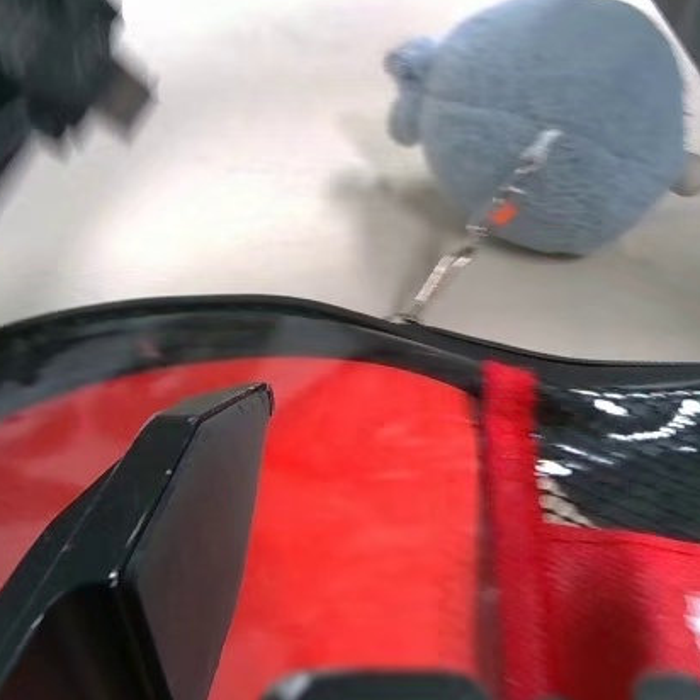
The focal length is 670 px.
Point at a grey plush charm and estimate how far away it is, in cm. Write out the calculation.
Location: (576, 65)
Opposite edges: (434, 173), (678, 73)
Span in pixels = sqrt((678 - 434)**2 + (173 - 73)**2) = 264 px
Real span ~ 8.2 cm
Depth = focal length * real span / span in pixels = 670 * 8.2 / 264 = 20.8 cm
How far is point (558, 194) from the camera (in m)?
0.21
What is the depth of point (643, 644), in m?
0.12
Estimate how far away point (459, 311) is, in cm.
22.3
